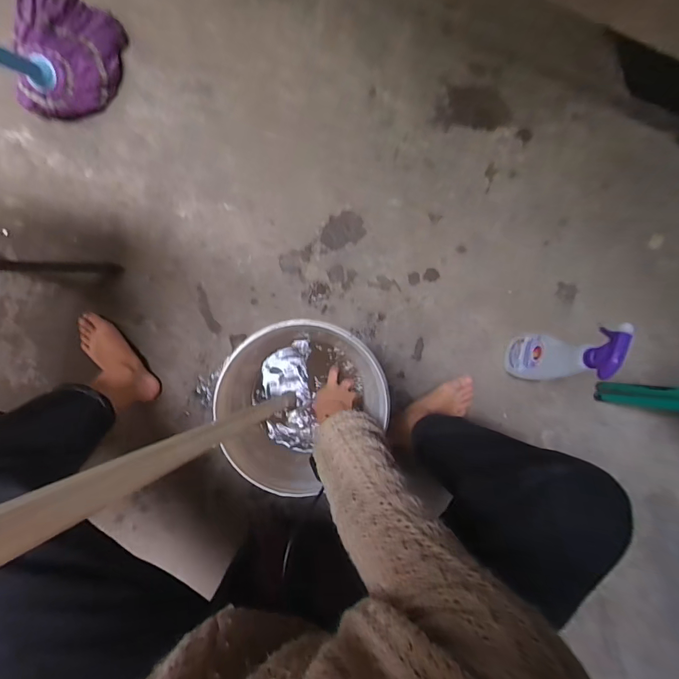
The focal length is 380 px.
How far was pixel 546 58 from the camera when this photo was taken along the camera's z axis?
2.651ft

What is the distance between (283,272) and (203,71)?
482mm

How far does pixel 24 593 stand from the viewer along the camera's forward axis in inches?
15.30

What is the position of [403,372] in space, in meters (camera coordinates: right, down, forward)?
(0.140, 0.073, 0.833)

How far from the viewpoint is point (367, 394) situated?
758 mm

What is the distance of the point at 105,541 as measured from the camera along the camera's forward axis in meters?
0.46

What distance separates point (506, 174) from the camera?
827 millimetres

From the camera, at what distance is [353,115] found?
32.59 inches

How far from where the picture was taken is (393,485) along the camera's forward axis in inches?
15.35

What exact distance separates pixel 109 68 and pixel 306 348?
0.72 meters

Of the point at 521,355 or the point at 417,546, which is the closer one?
the point at 417,546

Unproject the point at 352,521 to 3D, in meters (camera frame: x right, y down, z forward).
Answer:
(0.012, 0.179, 0.370)

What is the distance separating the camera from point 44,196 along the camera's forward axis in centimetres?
81.8

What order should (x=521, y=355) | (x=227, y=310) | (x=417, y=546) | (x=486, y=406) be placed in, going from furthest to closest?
(x=486, y=406) > (x=227, y=310) > (x=521, y=355) > (x=417, y=546)

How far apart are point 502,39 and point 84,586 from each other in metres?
1.21

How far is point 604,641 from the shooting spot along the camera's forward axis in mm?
821

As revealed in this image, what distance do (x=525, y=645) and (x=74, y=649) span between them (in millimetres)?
481

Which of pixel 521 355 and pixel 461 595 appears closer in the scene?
pixel 461 595

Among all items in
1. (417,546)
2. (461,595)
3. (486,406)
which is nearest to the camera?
(461,595)

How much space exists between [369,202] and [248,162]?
0.28 metres

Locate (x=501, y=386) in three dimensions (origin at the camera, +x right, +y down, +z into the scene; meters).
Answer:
(0.363, 0.105, 0.847)

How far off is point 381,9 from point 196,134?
0.48 m

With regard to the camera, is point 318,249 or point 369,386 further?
point 318,249
